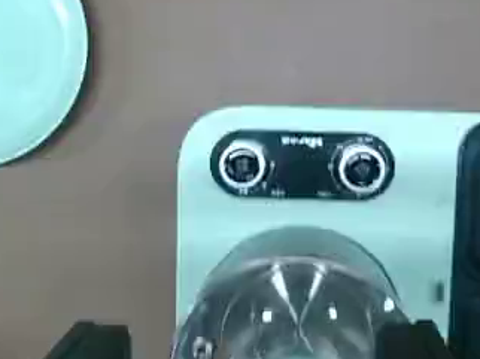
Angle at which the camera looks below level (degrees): 81
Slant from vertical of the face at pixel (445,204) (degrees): 87
